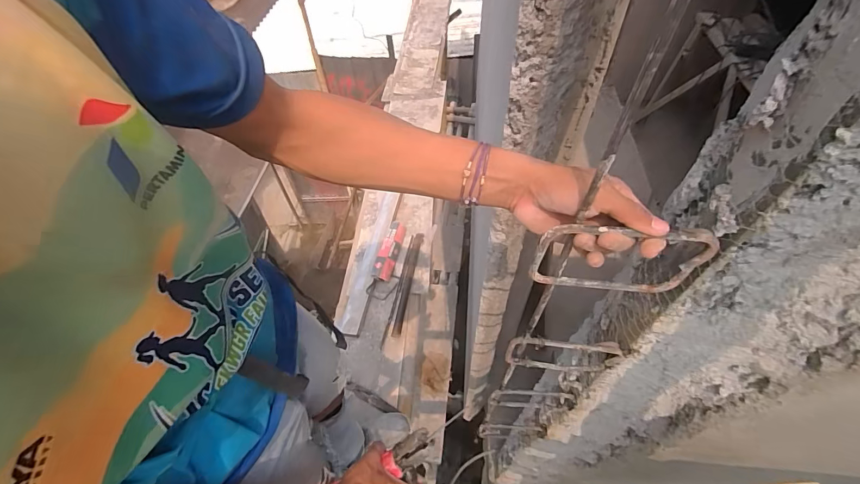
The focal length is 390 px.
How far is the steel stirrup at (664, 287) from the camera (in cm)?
35.7
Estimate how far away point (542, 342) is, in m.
0.540
